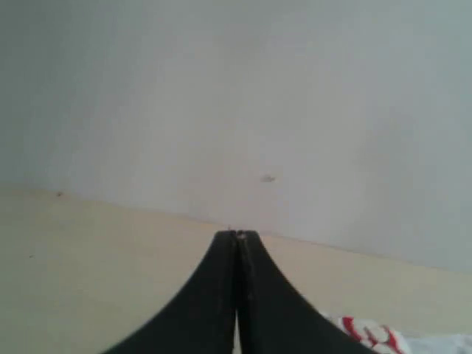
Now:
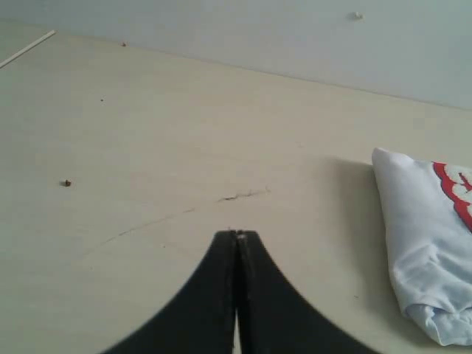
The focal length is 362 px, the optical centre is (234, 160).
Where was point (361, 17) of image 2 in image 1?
[274, 179]
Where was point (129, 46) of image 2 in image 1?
[66, 194]
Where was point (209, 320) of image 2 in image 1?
on the gripper
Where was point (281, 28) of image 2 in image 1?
[210, 184]
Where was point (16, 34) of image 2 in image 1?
out of view
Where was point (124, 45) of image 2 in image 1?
[60, 194]
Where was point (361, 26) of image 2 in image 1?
[276, 185]
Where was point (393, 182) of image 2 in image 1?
hidden
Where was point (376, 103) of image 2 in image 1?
[295, 250]
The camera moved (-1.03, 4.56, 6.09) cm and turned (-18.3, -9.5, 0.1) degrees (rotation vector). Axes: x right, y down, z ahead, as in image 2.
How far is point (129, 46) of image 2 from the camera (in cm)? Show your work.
In image 1: (66, 194)
Lens distortion: small
Corrected for the turn = (66, 194) rotated by (18.3, 9.5, -0.1) degrees = (132, 78)
Disparity in y = 78 - 46 = 32 px
Pixels from centre = 78 - 160 = -82 px
Depth = (focal length * move down - pixels from centre * move ahead) / disparity = (362 * 4.56 - (-82) * 6.09) / 32 = (1650.72 - (-499.38)) / 32 = 2150.1 / 32 = 67.2 cm
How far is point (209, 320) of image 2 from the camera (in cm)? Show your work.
In image 1: it moves with the camera, so can't triangulate
Depth by eye ~ 6.9 cm
